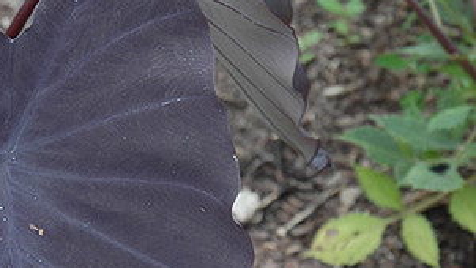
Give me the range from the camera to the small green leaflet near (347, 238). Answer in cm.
121
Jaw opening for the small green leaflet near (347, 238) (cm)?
3
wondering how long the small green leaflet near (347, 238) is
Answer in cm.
5
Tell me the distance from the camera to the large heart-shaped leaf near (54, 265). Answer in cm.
86
